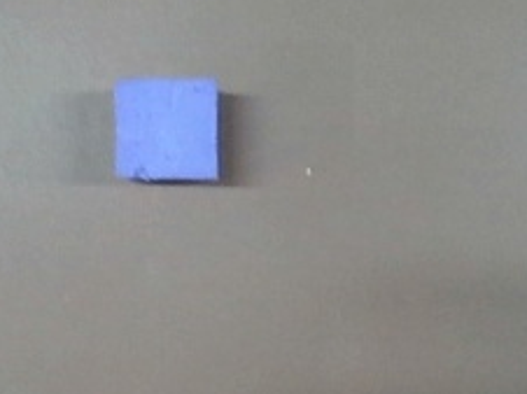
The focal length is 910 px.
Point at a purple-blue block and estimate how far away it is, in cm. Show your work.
Location: (164, 113)
Edges: (166, 78), (166, 180)
Size in pixels = 180 − 78 = 102 px
Real size ≈ 6.0 cm
Depth = focal length × real size / size in pixels = 910 × 6.0 / 102 = 53.5 cm
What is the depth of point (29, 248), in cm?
60.8
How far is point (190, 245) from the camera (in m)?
0.606
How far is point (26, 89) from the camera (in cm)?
59.4
